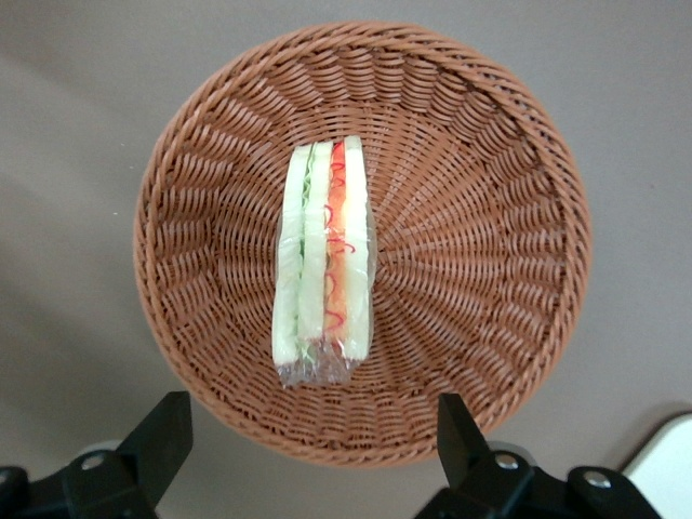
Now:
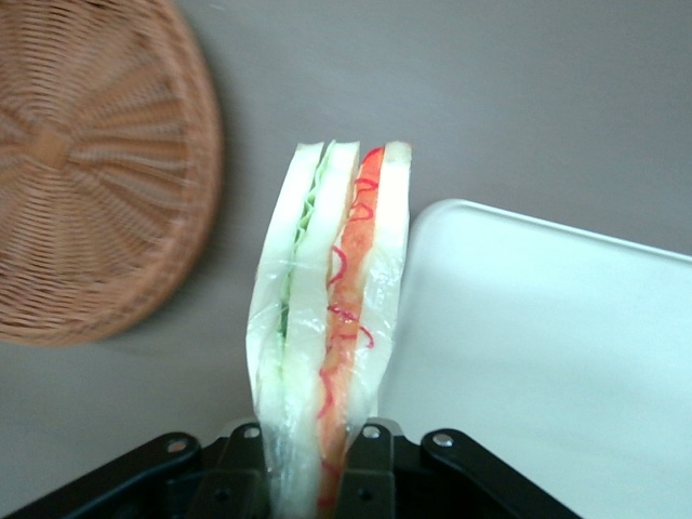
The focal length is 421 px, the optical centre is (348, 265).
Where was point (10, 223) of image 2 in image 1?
hidden
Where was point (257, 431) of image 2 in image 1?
on the gripper
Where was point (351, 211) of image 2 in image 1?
moved
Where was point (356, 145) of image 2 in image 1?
moved
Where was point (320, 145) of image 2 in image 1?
moved
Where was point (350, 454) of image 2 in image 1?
on the gripper
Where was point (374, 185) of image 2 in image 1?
moved
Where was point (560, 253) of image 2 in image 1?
out of view
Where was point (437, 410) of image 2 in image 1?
out of view
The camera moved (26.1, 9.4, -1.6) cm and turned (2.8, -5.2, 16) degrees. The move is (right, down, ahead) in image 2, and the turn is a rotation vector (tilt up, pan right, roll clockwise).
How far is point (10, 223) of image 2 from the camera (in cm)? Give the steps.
Same point in image 1: hidden, so can't triangulate
Depth ≈ 33.7 cm
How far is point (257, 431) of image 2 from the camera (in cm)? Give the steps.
Same point in image 1: it moves with the camera, so can't triangulate
Depth ≈ 12.0 cm
